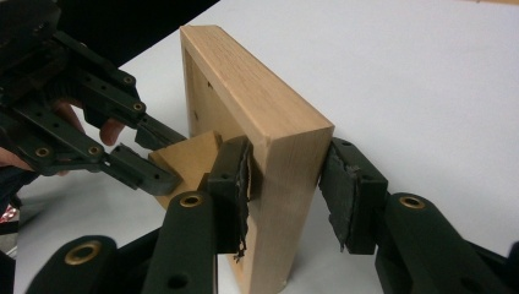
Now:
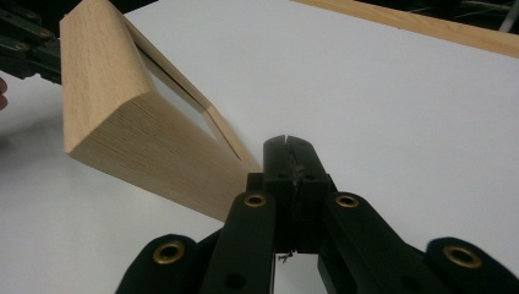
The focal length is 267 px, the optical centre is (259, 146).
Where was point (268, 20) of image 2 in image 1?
[313, 15]
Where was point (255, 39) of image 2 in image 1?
[298, 41]
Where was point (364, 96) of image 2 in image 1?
[422, 101]
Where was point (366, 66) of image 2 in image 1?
[428, 61]
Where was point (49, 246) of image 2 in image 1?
hidden
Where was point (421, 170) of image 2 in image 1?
[497, 202]
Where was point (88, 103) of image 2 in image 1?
moved
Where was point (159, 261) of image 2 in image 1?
on the gripper
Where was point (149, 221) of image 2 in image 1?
hidden
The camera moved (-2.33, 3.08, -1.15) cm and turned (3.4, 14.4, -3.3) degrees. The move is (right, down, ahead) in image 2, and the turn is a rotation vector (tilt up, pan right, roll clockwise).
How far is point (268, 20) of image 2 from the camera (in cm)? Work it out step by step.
Match in image 1: (313, 15)
Lens distortion: small
With the camera's turn undone = (313, 15) rotated by (-3.4, -14.4, 3.3) degrees = (251, 38)
Parallax in y = 38 - 20 = 18 px
Pixels from centre = 38 - 146 = -108 px
Depth = (focal length * move down - pixels from centre * move ahead) / parallax = (267 * 3.08 - (-108) * (-1.15)) / 18 = (822.36 - 124.2) / 18 = 698.16 / 18 = 38.8 cm
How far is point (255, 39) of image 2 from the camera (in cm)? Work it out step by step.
Match in image 1: (298, 41)
Lens distortion: small
With the camera's turn undone = (298, 41) rotated by (-3.4, -14.4, 3.3) degrees = (236, 60)
Parallax in y = 60 - 39 = 21 px
Pixels from centre = 60 - 146 = -86 px
Depth = (focal length * move down - pixels from centre * move ahead) / parallax = (267 * 3.08 - (-86) * (-1.15)) / 21 = (822.36 - 98.9) / 21 = 723.46 / 21 = 34.5 cm
